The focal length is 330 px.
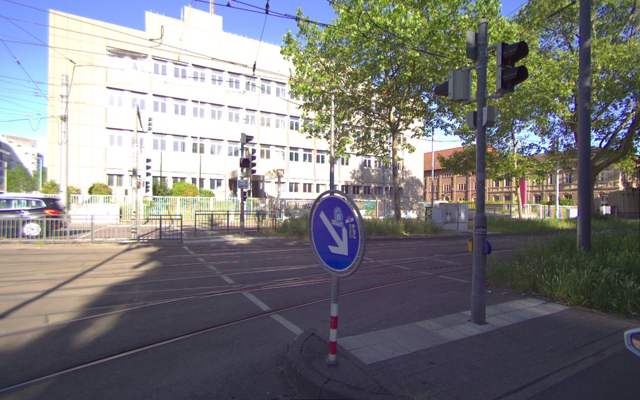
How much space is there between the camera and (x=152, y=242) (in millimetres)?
11508

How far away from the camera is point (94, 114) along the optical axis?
38.2 meters

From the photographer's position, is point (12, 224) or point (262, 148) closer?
point (12, 224)

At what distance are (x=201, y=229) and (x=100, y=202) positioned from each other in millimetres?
12602

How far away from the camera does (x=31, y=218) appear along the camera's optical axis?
1080 cm

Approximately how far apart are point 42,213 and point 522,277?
13.8 metres

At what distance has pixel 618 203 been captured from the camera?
57.4m

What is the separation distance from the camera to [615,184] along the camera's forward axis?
56386 mm

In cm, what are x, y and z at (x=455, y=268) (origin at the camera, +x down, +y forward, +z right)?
(156, 806, 327)

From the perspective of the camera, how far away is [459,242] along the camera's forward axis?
1362 centimetres

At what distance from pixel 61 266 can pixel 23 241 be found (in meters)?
5.25

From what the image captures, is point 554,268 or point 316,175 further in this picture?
point 316,175

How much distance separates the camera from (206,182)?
44400 mm

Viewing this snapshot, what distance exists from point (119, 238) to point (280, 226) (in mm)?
6335

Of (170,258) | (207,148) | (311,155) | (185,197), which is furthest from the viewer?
(311,155)

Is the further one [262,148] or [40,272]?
[262,148]

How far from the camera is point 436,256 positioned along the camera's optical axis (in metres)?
9.87

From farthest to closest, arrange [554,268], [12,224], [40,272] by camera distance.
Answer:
[12,224] → [40,272] → [554,268]

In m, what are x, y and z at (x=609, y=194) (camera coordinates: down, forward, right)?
(-1.29, 56.85, 49.79)

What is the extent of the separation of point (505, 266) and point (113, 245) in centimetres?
1148

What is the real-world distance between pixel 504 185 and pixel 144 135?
71.0 metres

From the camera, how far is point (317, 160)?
174 ft

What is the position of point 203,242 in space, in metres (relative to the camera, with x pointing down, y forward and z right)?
(1.39, 11.96, -4.35)
